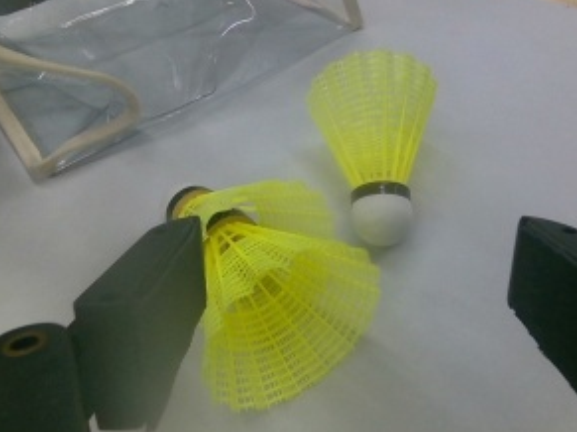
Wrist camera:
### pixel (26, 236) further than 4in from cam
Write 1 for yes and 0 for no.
1

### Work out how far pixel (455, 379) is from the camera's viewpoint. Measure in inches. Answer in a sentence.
The distance from the camera to pixel (455, 379) is 5.9in.

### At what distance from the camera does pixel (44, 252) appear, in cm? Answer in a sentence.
Pixel (44, 252) has a depth from the camera of 22.0cm.

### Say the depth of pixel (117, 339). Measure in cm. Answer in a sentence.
The distance between the lens and pixel (117, 339) is 6.6cm.

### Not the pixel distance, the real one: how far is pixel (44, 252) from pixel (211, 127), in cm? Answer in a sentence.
Between pixel (44, 252) and pixel (211, 127), the distance is 11.3cm.

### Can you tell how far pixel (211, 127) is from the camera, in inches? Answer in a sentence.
In camera coordinates, pixel (211, 127) has a depth of 10.5in.

